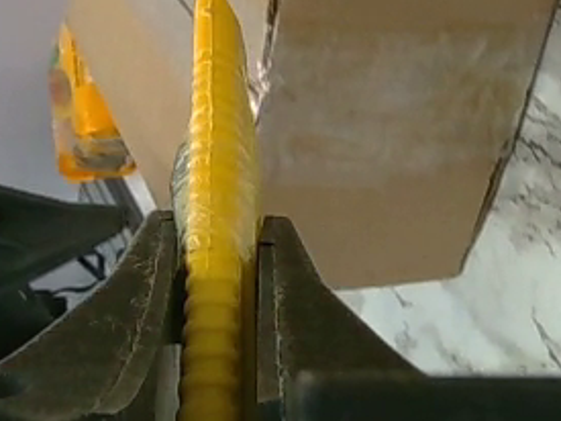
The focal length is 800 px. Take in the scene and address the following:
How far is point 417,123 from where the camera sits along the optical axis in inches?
10.28

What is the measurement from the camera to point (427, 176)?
0.907 ft

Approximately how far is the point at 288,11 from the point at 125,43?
15.3cm

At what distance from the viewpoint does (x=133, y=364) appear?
0.277ft

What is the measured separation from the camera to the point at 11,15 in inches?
31.15

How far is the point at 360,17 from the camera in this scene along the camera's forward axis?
0.754 feet

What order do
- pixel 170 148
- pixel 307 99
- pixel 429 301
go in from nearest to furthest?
1. pixel 307 99
2. pixel 170 148
3. pixel 429 301

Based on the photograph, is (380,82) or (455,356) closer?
(380,82)

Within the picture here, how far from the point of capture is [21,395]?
74mm

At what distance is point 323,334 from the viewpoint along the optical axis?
92mm

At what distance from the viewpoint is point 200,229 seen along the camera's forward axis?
124 mm

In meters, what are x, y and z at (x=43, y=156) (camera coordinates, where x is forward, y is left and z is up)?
(0.884, 0.264, 0.061)

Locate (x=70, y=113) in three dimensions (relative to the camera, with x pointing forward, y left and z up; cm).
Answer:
(64.1, 17.0, 7.9)

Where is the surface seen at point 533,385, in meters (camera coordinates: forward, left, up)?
(0.036, -0.011, -0.008)

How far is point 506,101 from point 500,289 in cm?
7.0

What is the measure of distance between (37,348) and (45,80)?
0.798 m

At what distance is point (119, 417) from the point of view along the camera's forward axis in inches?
2.66

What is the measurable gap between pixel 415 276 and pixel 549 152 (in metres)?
0.069

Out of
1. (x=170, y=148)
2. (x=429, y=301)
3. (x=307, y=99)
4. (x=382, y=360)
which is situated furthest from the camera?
(x=429, y=301)

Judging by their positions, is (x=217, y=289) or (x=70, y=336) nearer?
(x=70, y=336)

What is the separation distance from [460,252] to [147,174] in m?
0.127

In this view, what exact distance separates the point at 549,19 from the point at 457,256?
95mm
